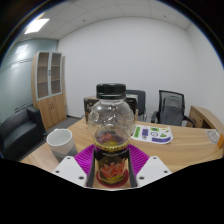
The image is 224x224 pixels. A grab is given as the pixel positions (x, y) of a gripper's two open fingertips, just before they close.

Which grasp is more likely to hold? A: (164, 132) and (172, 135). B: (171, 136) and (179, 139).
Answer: A

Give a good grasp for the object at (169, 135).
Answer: [[163, 134], [173, 135]]

